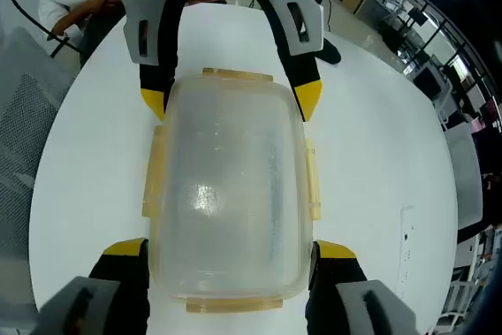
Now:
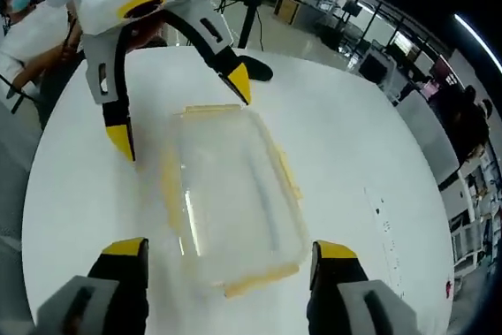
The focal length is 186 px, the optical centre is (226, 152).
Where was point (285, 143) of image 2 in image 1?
[342, 137]
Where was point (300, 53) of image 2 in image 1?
[361, 45]
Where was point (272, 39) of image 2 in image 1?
[337, 23]
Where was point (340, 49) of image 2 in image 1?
[399, 53]
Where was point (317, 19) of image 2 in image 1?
[382, 16]
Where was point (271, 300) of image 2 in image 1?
[282, 302]
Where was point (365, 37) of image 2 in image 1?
[425, 49]
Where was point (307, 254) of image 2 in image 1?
hidden
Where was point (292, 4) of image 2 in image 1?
out of view
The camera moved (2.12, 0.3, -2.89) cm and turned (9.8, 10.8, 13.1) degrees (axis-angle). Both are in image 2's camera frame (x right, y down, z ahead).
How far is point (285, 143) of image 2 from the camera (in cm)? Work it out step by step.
Same point in image 1: (342, 137)
Lens distortion: too large to triangulate
Depth by eye: about 29.7 cm
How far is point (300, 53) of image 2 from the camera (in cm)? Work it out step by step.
Same point in image 1: (361, 45)
Lens distortion: too large to triangulate
Depth by eye: about 253.9 cm
